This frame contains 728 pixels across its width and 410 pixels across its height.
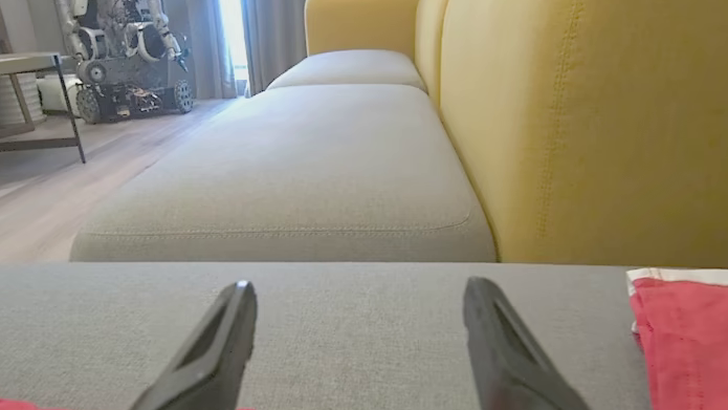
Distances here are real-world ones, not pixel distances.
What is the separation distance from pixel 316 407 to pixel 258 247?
383mm

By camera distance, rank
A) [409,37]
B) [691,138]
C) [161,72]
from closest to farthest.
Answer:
[691,138], [409,37], [161,72]

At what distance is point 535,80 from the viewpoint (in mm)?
551

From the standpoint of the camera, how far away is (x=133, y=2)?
3.268 metres

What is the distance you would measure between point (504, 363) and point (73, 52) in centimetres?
395.3

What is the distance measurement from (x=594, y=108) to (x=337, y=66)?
5.461 ft

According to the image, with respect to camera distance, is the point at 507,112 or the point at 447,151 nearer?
the point at 507,112

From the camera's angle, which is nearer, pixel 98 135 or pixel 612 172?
pixel 612 172

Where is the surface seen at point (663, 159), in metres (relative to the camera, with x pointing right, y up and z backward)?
(0.300, 0.045, -0.527)

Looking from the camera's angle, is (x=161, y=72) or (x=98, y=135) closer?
(x=98, y=135)

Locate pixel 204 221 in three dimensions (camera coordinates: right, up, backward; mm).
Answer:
(-201, -22, -649)

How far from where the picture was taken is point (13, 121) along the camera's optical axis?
2.996m

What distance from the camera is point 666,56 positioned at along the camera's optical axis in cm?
49.5

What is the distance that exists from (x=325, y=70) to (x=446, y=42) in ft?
2.256

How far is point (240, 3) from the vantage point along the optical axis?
143.25 inches

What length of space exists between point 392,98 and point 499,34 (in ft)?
2.076

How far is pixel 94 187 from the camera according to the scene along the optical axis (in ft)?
6.427

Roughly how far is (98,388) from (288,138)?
27.21 inches

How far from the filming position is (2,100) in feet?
9.664

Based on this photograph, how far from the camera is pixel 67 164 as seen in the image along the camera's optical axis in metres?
2.265

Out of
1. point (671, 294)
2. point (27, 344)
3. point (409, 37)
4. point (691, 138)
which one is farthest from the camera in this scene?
point (409, 37)

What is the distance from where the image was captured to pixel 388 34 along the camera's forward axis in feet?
9.188

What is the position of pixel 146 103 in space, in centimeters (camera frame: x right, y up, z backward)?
(-136.4, 63.3, -327.0)
